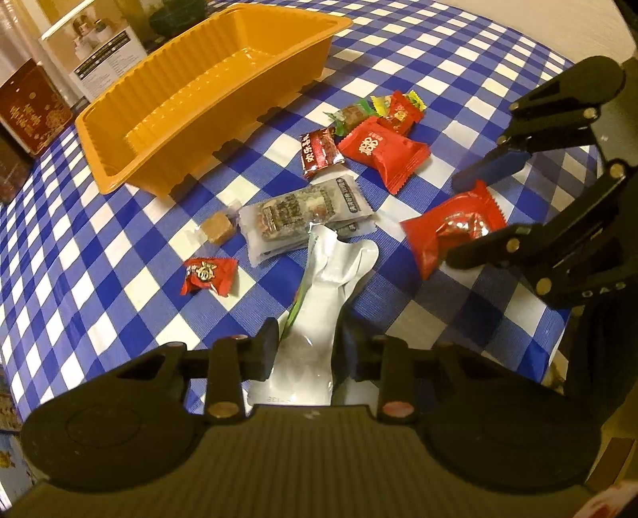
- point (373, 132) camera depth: 20.4 cm
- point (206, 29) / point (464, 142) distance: 34.7 cm
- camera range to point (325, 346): 14.1 cm
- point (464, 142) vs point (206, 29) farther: point (206, 29)
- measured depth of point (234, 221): 22.2 cm
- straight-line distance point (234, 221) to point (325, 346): 12.5 cm
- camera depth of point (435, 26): 32.2 cm
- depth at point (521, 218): 18.3 cm
